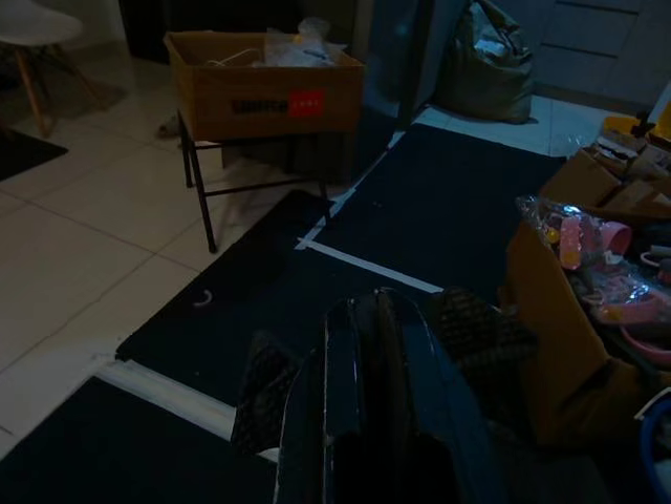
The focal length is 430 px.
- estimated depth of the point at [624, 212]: 41.2 inches
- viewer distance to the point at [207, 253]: 51.9 inches
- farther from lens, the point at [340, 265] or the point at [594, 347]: the point at [340, 265]
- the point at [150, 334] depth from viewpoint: 41.8 inches
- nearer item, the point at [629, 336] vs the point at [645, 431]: the point at [645, 431]
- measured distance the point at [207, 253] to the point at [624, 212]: 44.9 inches
